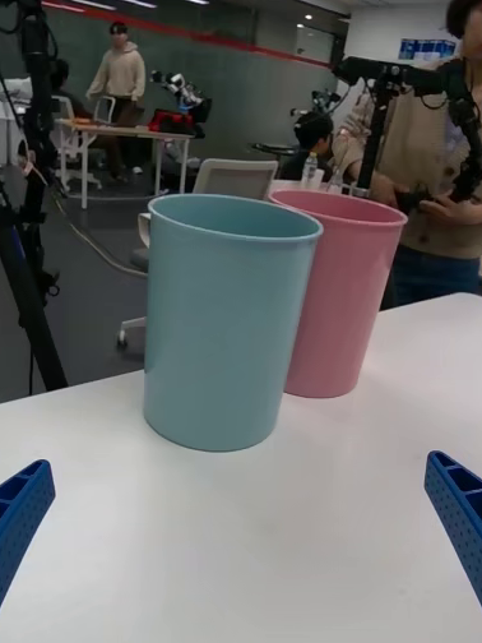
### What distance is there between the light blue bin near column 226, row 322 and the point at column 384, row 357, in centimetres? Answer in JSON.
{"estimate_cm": 37.8}

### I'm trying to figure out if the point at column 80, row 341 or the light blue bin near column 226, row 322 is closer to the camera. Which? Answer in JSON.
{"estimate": "light blue bin near column 226, row 322"}

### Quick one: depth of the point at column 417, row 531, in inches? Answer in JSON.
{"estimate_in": 16.1}

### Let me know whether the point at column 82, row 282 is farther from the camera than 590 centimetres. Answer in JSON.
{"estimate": false}

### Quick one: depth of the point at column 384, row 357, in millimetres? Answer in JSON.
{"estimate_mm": 708}

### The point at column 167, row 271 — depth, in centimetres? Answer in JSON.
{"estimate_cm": 39.8}

